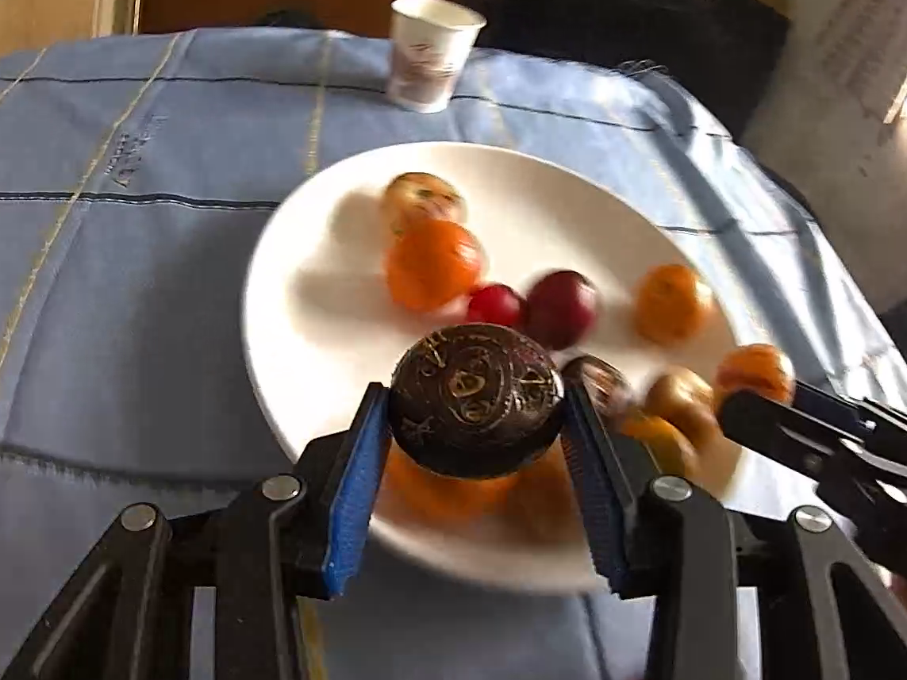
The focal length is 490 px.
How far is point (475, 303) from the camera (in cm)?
22.6
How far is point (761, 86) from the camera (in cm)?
136.4
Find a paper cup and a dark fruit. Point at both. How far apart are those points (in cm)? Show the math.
Paper cup: pixel (435, 34), depth ≈ 33.9 cm
Dark fruit: pixel (563, 302), depth ≈ 22.6 cm
Gap across the image ≈ 20.9 cm
Depth gap = 33.9 - 22.6 = 11.3 cm
Distance = √(gap across the image² + depth gap²) = √(20.9² + 11.3²) = 23.8 cm
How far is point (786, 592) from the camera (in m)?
0.053
